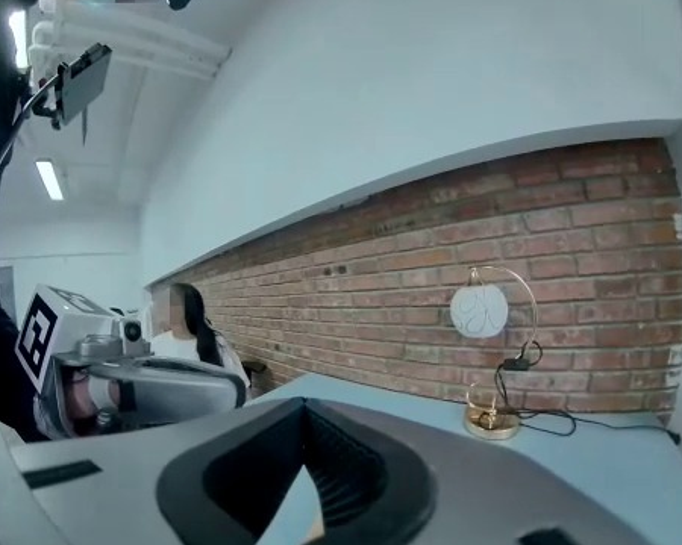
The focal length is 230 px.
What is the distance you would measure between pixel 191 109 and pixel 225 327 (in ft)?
6.38

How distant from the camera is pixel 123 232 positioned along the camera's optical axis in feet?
9.99

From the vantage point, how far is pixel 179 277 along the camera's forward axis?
2223 millimetres

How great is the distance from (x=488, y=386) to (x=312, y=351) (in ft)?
2.30

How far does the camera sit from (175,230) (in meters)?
1.77

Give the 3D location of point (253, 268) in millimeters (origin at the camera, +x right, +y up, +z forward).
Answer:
(-500, 26, 1248)

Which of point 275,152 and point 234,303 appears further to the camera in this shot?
point 234,303

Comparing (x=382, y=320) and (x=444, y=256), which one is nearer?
(x=444, y=256)

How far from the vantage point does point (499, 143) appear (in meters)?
0.44

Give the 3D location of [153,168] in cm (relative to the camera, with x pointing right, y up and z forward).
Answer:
(-266.2, 158.3, 252.3)

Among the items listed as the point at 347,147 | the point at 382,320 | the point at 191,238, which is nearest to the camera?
the point at 347,147

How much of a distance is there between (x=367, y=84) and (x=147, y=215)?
366.8 centimetres

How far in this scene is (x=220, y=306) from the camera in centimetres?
155.3

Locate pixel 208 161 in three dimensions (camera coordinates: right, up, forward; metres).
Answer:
(-0.857, 0.761, 1.285)

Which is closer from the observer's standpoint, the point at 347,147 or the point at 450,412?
the point at 450,412

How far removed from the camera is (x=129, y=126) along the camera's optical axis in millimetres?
1682

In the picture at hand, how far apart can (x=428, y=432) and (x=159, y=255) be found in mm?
3051

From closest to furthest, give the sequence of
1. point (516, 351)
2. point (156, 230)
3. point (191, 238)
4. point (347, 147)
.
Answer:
point (516, 351)
point (347, 147)
point (191, 238)
point (156, 230)

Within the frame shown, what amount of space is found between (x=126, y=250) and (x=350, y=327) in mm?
4529

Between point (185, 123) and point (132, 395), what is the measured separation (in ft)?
8.17

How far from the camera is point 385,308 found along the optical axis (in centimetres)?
77.6

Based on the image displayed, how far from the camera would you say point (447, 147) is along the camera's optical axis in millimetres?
506

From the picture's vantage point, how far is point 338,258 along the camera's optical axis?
88.9cm
